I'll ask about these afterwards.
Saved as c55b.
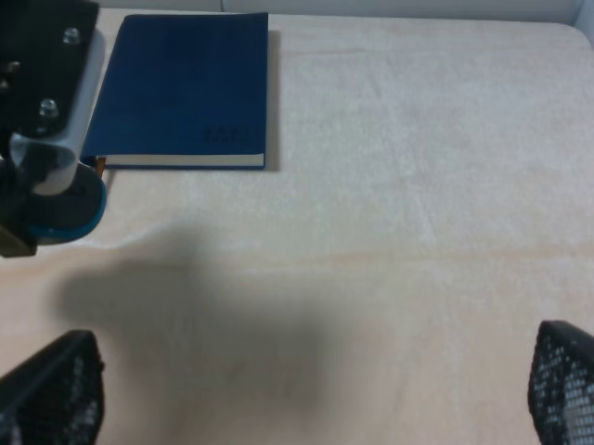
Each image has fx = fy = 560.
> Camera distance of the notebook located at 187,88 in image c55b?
52.9 centimeters.
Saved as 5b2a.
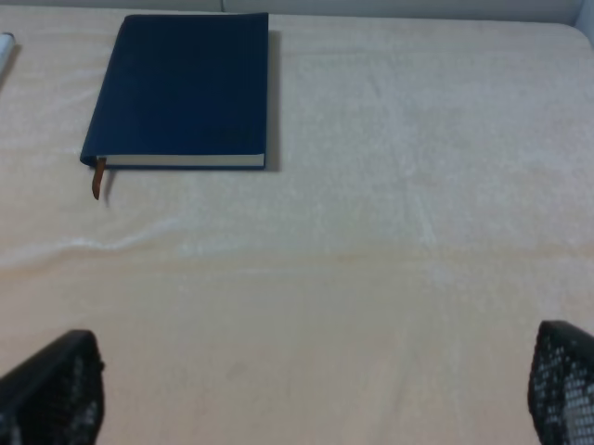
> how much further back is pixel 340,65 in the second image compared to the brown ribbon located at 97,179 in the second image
12.0 centimeters.
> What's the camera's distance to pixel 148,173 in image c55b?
48.8 centimeters.
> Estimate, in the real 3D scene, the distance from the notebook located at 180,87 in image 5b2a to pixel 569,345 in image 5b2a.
47.9 centimeters.
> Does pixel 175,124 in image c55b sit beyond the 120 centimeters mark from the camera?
No.
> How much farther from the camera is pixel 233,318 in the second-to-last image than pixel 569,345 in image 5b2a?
29.8 centimeters.
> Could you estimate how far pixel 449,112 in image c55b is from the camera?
54.7 centimeters.
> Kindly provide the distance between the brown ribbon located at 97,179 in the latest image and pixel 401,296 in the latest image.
26.6 centimeters.
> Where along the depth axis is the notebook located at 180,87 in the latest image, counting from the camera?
53.1 centimeters.
